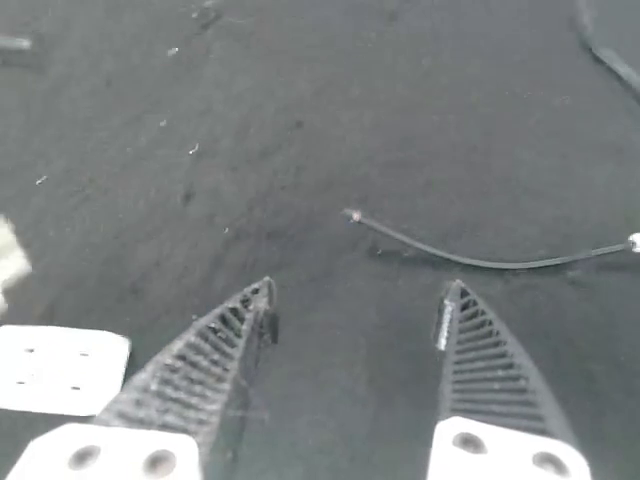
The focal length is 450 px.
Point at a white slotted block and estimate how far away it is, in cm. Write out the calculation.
Location: (60, 369)
Opposite edges: (59, 414), (66, 327)
Apparent size = √((66 − 59)² + (414 − 327)²) = 87 px
Actual size ≈ 3.3 cm
Distance = focal length × actual size ÷ apparent size = 450 × 3.3 ÷ 87 = 17.1 cm
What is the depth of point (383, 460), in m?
0.176
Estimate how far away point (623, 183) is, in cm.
21.7
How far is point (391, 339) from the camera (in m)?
0.192
